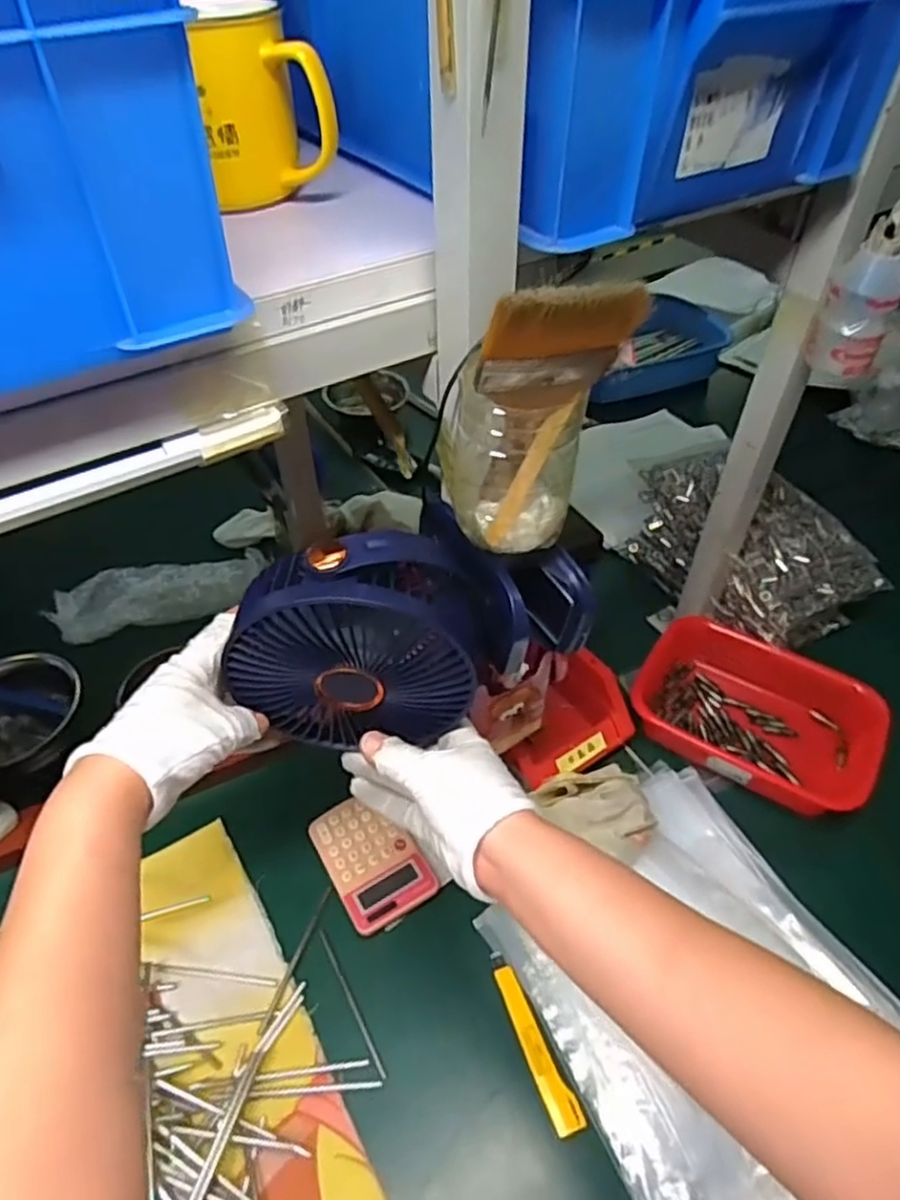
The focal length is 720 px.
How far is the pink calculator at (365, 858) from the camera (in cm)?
62.8
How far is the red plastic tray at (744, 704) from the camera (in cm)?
70.4
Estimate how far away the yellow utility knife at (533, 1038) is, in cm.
53.4
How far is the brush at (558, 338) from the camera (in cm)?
34.4
